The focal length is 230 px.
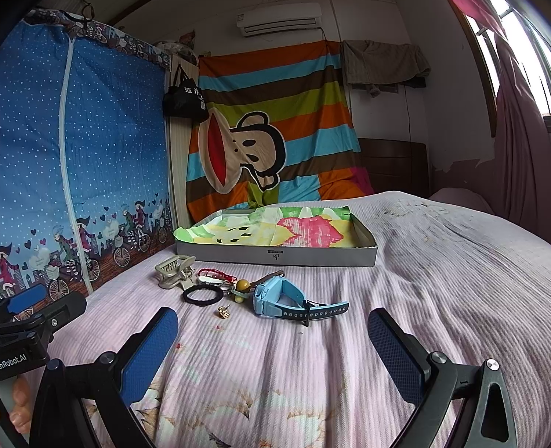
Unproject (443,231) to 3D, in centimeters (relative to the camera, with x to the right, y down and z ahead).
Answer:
(35.2, 0.6, 37.9)

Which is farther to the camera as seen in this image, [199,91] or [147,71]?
[199,91]

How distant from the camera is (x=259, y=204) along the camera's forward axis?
1.492 m

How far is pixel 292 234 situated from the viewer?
1.623ft

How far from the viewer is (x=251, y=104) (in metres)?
1.649

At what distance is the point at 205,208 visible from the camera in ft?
4.941

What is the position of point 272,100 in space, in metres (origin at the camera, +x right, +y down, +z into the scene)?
(-0.024, -1.008, 1.639)

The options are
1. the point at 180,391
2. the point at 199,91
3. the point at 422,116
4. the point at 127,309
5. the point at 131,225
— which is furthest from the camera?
the point at 422,116

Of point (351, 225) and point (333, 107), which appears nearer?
point (351, 225)

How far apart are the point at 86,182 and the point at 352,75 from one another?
1933 millimetres

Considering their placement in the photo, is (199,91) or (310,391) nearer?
(310,391)

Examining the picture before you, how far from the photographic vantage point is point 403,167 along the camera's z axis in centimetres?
159.6

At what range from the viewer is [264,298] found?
0.240 metres

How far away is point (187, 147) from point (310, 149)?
2.928ft

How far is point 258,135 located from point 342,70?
0.963m

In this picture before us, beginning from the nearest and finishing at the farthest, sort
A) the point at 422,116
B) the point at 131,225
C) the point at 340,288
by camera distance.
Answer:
the point at 340,288, the point at 131,225, the point at 422,116

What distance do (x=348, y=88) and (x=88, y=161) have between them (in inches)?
74.76

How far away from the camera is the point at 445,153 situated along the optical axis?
4.295 feet

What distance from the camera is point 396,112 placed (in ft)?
5.080

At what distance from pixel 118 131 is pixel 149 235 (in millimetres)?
561

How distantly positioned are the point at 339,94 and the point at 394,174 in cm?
78.2

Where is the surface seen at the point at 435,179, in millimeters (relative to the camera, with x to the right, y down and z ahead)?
(1316, -396, 1497)

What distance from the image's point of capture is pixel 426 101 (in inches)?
56.70
